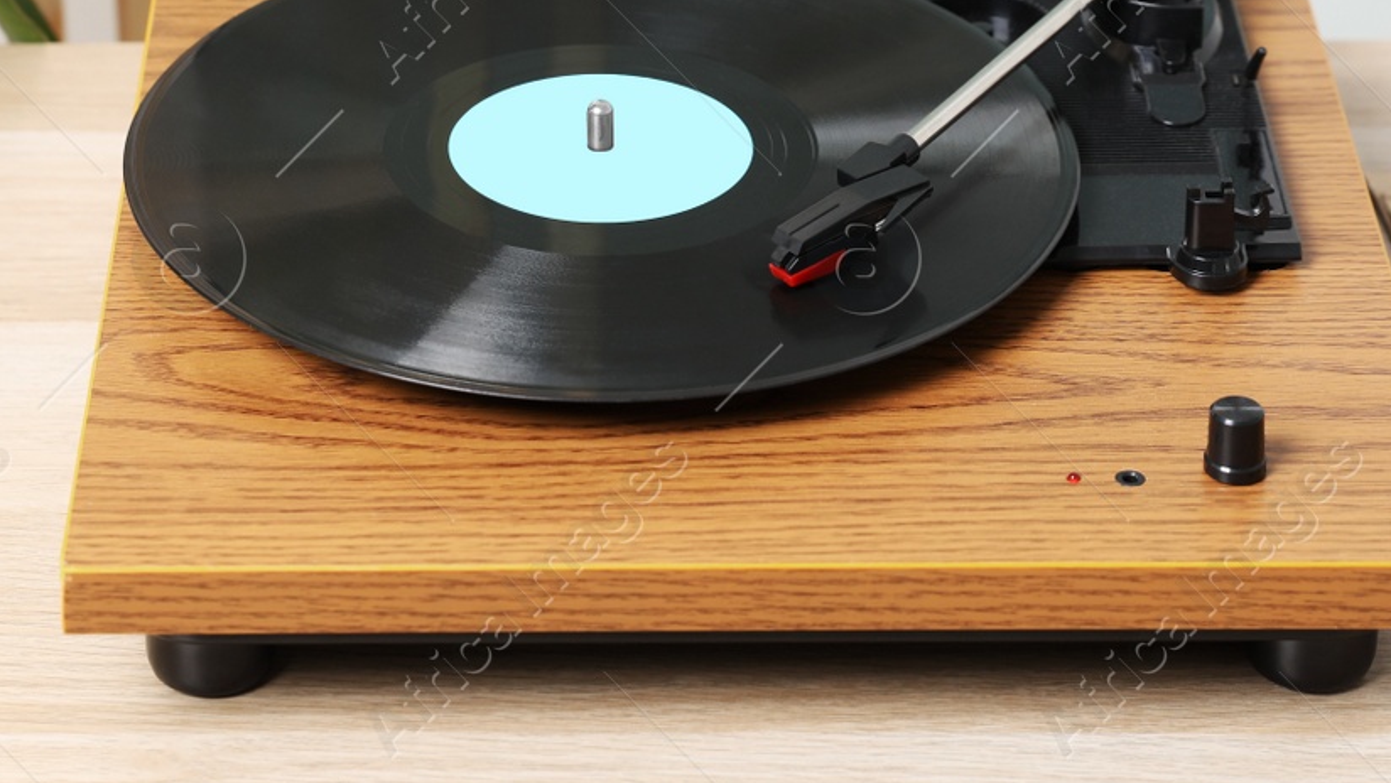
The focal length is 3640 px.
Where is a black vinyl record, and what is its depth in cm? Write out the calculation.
Position in the image: (547, 294)
Opposite edges: (125, 164), (1074, 172)
Size in the image = √((1074 − 125)² + (172 − 164)²) = 949 px
Physical size ≈ 29.6 cm
Distance from the camera = focal length × physical size ÷ size in the image = 3640 × 29.6 ÷ 949 = 113.5 cm
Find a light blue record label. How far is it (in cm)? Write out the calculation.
Position in the image: (588, 181)
Opposite edges: (453, 147), (750, 151)
Size in the image = √((750 − 453)² + (151 − 147)²) = 297 px
Physical size ≈ 9.5 cm
Distance from the camera = focal length × physical size ÷ size in the image = 3640 × 9.5 ÷ 297 = 116.4 cm
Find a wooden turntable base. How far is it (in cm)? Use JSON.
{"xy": [801, 466], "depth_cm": 103.8}
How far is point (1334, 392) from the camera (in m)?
1.06
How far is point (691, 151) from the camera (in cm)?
116.1
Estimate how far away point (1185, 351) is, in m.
1.08
